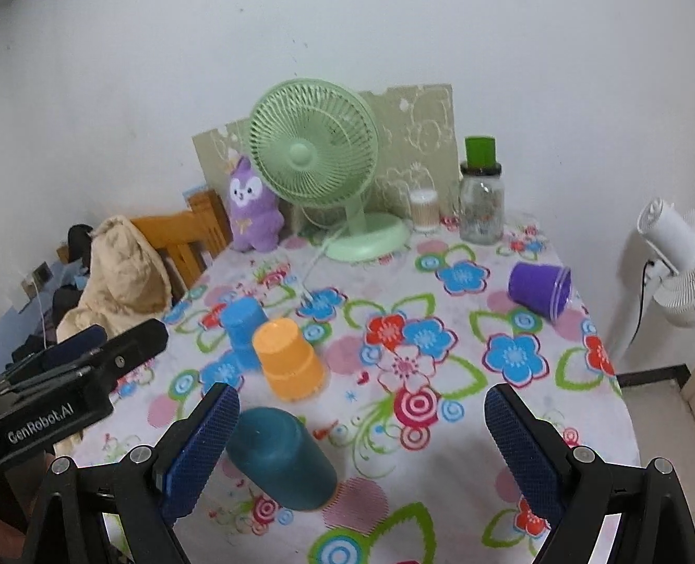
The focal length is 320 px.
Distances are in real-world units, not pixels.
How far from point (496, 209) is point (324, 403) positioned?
418 millimetres

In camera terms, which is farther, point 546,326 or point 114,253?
point 114,253

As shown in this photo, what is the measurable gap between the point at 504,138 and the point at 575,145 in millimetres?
164

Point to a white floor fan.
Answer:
[687, 265]

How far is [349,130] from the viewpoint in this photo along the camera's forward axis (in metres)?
0.415

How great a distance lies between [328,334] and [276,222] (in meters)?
0.339

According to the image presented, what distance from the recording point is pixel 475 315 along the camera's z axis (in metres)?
0.401

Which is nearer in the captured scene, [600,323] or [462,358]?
[462,358]

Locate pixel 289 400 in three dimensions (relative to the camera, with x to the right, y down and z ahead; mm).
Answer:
(-68, 136, 350)

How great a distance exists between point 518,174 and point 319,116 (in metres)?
0.431

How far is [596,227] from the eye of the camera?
1.922 ft

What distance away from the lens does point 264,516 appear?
0.235 meters

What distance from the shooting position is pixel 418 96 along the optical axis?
1.777 ft

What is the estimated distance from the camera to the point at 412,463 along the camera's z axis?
258 millimetres

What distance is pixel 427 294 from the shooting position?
460 mm

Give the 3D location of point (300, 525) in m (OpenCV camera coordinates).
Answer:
(-0.045, 0.216, 0.224)

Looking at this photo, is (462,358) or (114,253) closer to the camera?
(462,358)

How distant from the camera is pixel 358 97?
1.281 ft
